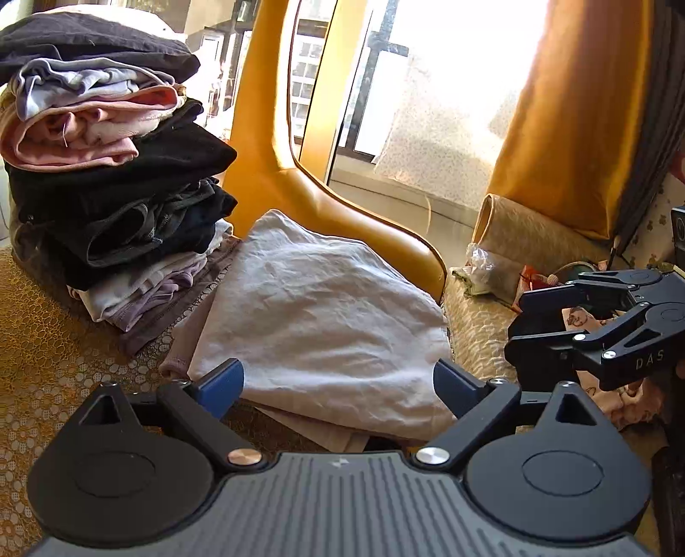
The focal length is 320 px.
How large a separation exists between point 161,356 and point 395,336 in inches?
10.25

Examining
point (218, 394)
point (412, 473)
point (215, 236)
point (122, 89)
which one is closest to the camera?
point (412, 473)

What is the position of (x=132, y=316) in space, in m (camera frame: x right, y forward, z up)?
(-0.240, 0.319, -0.036)

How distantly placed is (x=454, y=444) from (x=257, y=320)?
252 millimetres

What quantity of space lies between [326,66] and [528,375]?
3.192 ft

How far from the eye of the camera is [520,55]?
2.250 feet

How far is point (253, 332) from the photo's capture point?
285 mm

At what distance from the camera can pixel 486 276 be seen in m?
0.681

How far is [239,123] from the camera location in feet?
2.363

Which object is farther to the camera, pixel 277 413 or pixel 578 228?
pixel 578 228

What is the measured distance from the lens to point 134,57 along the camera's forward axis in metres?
0.206

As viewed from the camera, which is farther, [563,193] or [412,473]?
[563,193]

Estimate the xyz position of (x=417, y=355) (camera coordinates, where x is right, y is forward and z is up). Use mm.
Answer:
(82, 321, -72)

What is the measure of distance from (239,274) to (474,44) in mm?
1018

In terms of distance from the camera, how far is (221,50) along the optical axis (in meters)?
1.938

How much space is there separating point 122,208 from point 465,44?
3.446 ft

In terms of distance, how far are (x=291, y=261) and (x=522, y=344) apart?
0.245m

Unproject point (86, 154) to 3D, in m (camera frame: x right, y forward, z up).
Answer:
(-0.233, 0.210, 0.122)

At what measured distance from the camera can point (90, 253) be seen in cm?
24.0

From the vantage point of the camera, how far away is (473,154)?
952 mm

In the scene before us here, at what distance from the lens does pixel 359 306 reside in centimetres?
33.2

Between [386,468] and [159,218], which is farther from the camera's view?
[159,218]

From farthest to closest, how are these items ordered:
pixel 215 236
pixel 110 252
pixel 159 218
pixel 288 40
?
pixel 288 40 → pixel 215 236 → pixel 159 218 → pixel 110 252
